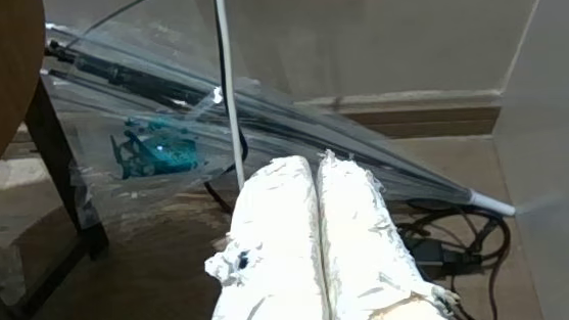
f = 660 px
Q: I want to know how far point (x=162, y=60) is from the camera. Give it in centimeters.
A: Looks like 78.8 centimeters.
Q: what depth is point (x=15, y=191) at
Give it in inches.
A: I'd estimate 34.6 inches.
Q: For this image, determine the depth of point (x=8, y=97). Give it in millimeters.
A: 366 millimeters or so.
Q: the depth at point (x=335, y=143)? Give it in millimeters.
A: Point (x=335, y=143) sits about 822 millimeters away.
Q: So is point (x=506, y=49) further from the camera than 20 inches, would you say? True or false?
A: true
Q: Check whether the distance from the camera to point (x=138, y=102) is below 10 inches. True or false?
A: false
